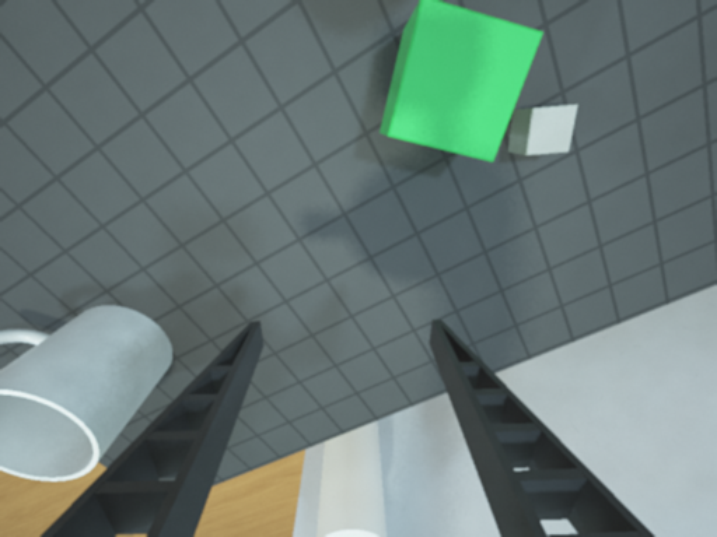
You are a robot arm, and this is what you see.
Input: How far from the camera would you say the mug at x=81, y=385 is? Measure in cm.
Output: 19.7 centimeters
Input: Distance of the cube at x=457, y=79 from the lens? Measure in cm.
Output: 14.5 centimeters
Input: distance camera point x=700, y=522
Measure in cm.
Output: 33.7 centimeters
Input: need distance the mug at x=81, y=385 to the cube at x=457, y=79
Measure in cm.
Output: 27.8 centimeters
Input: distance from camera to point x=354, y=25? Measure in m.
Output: 0.181 meters
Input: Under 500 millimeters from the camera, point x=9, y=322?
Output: yep
